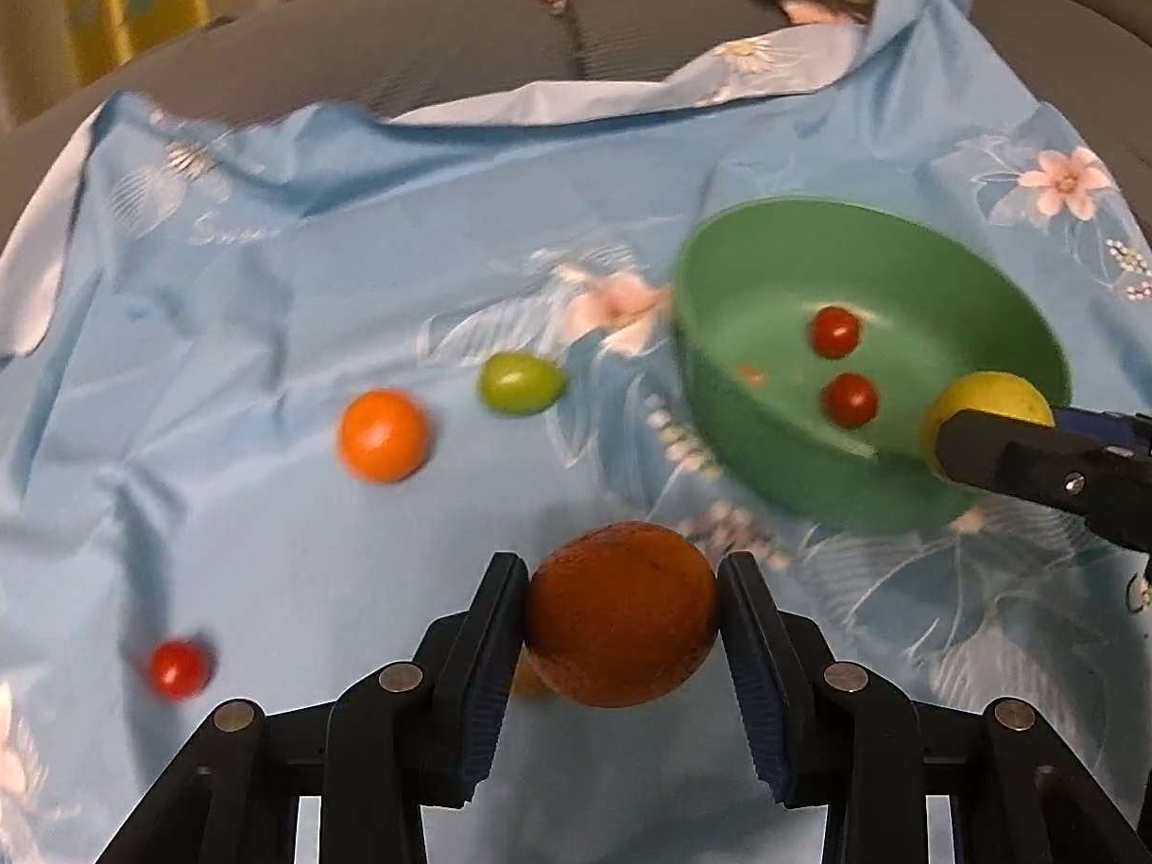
In the picture, would the green bowl near (753,275) be moved right or left to get to the green tomato near (517,382)?
A: right
B: left
B: left

quick one: does the red cherry tomato near (832,331) move right or left to get to the green tomato near (517,382)?
A: right
B: left
B: left

Which vertical direction in the frame gets the light-blue floral cloth near (145,476) over to the red cherry tomato near (832,331)?
A: up
B: down
A: up

The light-blue floral cloth near (145,476) is the target. Which way does the red cherry tomato near (832,331) have to move in the image to reach it, right or left?
A: left
B: right
A: left

